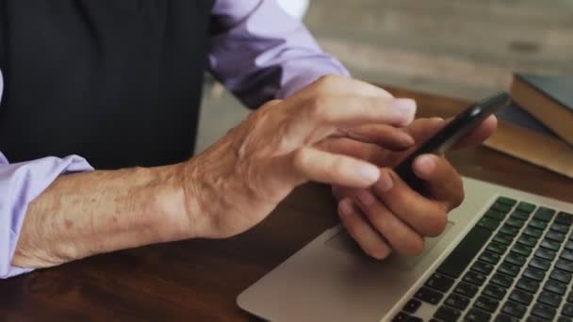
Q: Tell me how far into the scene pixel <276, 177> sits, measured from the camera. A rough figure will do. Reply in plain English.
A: Pixel <276, 177> is at a depth of 75 cm.
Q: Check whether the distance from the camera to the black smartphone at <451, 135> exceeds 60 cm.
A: Yep.
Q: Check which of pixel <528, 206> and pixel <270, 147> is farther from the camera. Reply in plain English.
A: Measured from the camera, the farther of pixel <528, 206> and pixel <270, 147> is pixel <528, 206>.
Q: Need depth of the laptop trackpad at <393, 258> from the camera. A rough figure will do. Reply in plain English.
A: The camera is separated from the laptop trackpad at <393, 258> by 85 cm.
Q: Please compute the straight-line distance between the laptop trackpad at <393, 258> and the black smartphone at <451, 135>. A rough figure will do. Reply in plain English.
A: The black smartphone at <451, 135> lies at a distance from the laptop trackpad at <393, 258> of about 13 cm.
